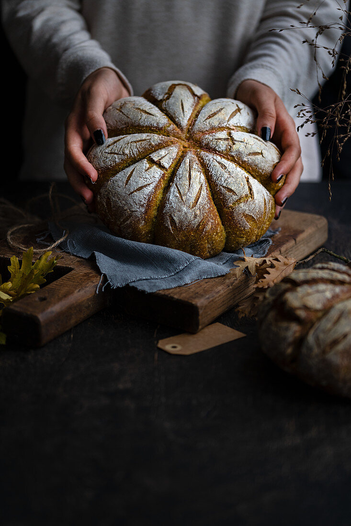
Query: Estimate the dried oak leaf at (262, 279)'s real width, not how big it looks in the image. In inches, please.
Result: 2.1 in
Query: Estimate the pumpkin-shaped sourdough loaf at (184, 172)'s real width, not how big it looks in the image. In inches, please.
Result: 9.4 in
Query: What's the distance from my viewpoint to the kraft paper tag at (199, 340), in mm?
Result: 790 mm
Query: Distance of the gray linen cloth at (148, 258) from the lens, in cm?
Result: 86.8 cm
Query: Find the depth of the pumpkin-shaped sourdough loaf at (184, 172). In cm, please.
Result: 87.1 cm
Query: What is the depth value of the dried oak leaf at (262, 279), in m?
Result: 0.859 m
